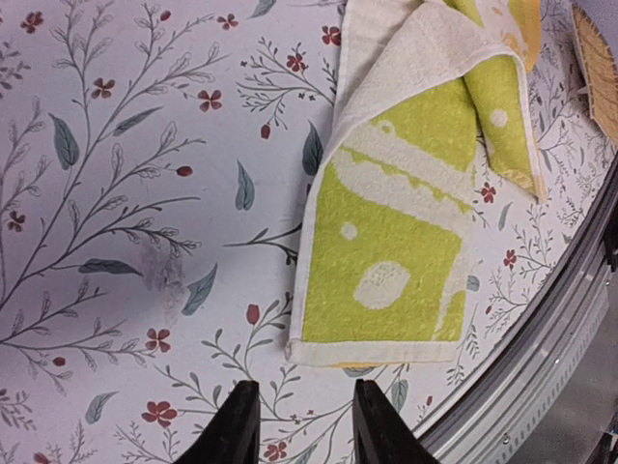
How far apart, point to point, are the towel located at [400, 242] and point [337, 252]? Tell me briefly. 4.4cm
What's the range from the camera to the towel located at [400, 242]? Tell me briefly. 19.8cm.
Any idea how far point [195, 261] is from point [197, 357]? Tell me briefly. Approximately 5.3cm.
